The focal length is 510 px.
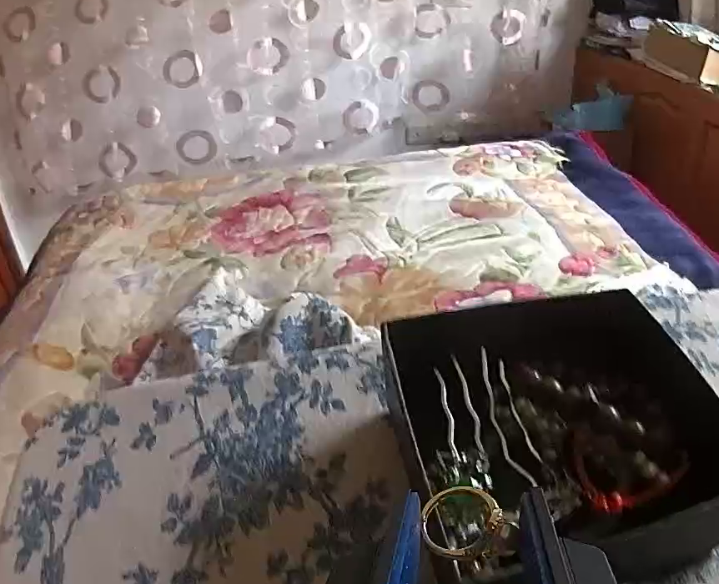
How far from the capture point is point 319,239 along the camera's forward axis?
3.334 ft

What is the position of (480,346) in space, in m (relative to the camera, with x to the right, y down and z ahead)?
(0.057, 0.026, 0.238)

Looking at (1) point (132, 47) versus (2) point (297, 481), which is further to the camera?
(1) point (132, 47)

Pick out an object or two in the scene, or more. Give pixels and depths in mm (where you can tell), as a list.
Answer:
- black open box (689,385): 185 mm
- blue-flowered bedspread (181,475): 239 mm
- flowered quilt (388,226): 1053 mm
- gold ring (461,523)

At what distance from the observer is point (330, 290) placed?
841 mm

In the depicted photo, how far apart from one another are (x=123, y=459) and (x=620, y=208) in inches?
44.46

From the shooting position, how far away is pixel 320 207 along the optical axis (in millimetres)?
1141

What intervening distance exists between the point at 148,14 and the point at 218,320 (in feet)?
4.938

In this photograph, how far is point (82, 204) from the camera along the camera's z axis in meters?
1.232

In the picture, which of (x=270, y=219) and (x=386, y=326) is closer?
(x=386, y=326)

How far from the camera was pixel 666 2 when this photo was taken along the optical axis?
62.88 inches

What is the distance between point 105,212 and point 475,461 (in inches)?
48.61

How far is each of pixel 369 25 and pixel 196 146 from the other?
80.1 centimetres

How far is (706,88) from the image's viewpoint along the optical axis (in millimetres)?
1301

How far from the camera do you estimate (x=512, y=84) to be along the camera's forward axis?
197.2 cm

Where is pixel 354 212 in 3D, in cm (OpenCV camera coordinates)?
(-1.3, -17.3, 111.4)

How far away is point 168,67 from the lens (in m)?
1.733

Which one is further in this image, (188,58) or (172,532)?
(188,58)
